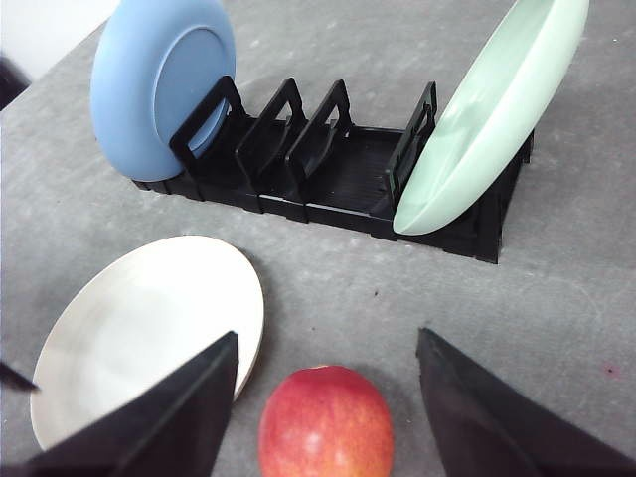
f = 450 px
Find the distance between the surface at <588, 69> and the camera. around 429 millimeters
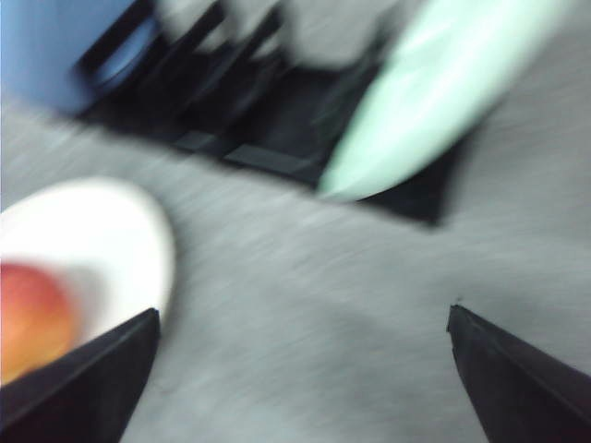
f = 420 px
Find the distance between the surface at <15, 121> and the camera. around 448 millimeters
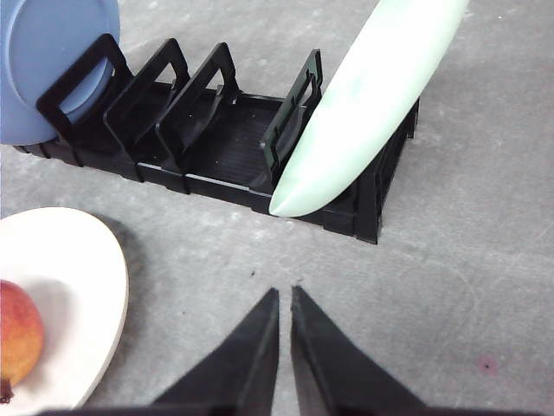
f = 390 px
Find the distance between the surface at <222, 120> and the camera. around 372 millimeters
